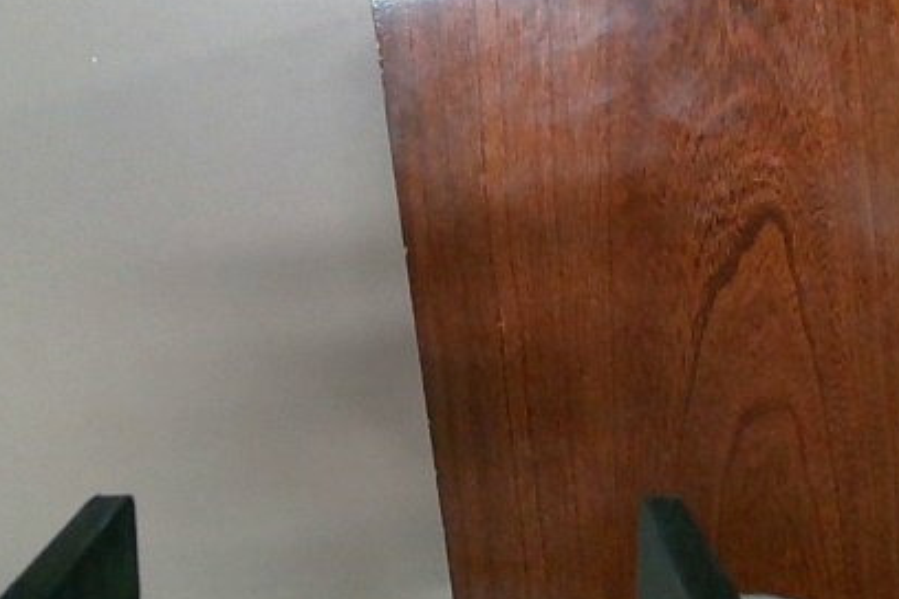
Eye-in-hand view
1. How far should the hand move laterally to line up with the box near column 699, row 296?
right: 4.8 in
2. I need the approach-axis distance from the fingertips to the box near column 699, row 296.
8.3 in
